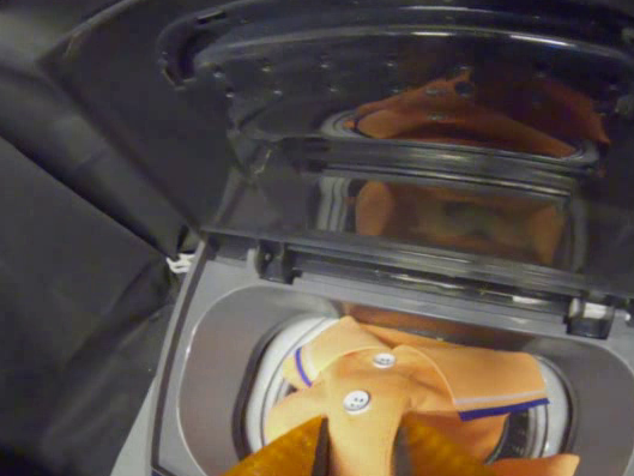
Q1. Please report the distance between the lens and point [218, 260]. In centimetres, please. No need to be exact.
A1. ~30 centimetres.

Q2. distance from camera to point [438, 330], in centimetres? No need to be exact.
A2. ~23 centimetres.

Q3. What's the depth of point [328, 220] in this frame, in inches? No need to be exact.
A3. ~8 inches.

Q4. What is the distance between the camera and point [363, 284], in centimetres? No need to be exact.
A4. ~24 centimetres.

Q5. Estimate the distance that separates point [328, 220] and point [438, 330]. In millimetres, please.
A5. ~104 millimetres.

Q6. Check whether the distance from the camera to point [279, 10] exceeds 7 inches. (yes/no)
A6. No.

